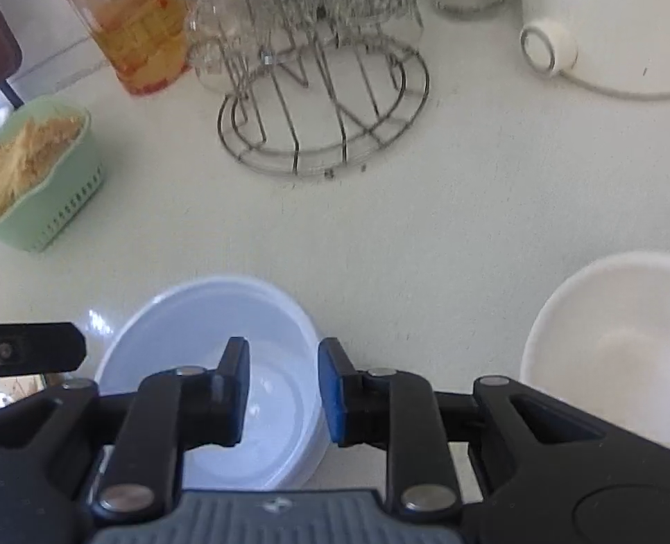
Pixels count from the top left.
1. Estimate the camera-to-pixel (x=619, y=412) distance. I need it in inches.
8.5 in
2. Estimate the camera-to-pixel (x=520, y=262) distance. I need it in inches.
10.7 in
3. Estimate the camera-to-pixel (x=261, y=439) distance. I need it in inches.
10.0 in
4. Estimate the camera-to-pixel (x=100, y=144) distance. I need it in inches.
17.1 in
